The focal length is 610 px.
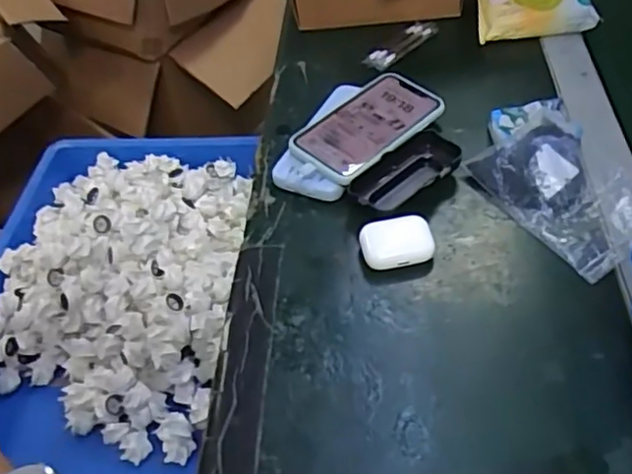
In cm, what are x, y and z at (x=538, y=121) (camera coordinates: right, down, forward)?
(21.3, -11.1, 57.3)

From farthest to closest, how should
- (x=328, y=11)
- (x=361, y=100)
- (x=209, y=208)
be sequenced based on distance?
(x=209, y=208) → (x=328, y=11) → (x=361, y=100)

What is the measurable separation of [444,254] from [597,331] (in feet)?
0.430

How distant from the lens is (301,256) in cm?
51.9

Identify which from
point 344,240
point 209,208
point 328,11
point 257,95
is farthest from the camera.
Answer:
point 257,95

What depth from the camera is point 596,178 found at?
53.5cm

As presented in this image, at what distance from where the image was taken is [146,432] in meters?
0.683

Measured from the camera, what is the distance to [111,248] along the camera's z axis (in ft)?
2.501

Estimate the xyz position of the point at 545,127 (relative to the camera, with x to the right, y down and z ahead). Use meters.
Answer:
(0.214, -0.102, 0.557)

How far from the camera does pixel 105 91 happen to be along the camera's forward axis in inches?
58.44

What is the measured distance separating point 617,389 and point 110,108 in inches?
54.26

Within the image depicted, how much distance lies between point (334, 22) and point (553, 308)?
47.0cm

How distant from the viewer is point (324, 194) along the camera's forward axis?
1.808 feet

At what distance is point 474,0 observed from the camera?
733 millimetres

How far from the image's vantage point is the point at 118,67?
4.631 ft

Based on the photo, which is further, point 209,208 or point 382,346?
point 209,208

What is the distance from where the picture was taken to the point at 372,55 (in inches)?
27.18

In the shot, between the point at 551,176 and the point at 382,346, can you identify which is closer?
the point at 382,346

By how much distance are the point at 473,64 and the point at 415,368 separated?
0.399 meters

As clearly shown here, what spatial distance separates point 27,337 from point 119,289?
0.122 meters

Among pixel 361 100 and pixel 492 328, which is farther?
pixel 361 100

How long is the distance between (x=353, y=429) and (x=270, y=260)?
0.544 ft

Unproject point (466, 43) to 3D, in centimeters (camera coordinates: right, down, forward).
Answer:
(17.5, -22.4, 70.0)
